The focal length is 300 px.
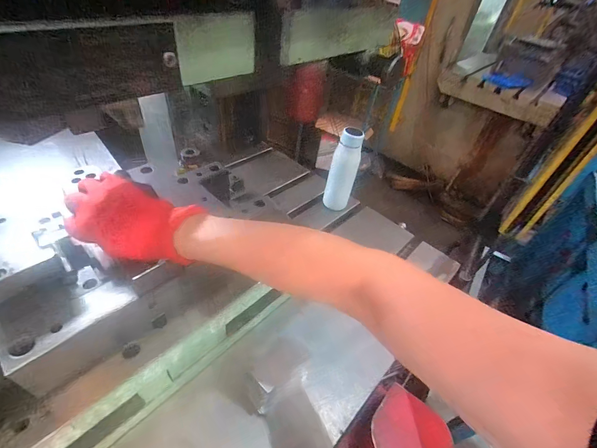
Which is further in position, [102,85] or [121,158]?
[121,158]

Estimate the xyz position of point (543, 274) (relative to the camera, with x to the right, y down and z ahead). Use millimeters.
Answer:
(766, 157, 930)

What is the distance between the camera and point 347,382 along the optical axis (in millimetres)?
509

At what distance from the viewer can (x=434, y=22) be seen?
192.2 cm

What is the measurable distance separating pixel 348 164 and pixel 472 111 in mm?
1741

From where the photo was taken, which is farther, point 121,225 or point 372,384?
point 372,384

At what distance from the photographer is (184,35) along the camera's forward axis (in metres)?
0.19

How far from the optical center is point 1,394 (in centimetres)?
31.3

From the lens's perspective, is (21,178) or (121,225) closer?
(121,225)

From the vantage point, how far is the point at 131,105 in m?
0.31

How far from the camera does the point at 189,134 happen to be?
95.7 centimetres

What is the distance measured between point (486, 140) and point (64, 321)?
2536mm

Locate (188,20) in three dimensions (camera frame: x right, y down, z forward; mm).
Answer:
(-70, -130, 190)

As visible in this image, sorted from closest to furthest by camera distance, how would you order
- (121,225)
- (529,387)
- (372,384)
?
(529,387) → (121,225) → (372,384)

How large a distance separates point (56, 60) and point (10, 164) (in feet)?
3.43

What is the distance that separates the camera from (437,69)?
205.9cm

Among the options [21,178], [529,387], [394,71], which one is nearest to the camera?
[529,387]

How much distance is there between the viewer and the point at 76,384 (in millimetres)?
348

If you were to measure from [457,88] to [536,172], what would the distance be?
6.414 feet

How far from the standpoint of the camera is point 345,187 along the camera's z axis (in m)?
0.77

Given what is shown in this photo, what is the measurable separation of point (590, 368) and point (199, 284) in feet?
1.34

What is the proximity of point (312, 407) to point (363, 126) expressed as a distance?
91.08 inches

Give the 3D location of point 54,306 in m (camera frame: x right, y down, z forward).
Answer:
(-0.283, 0.095, 0.344)
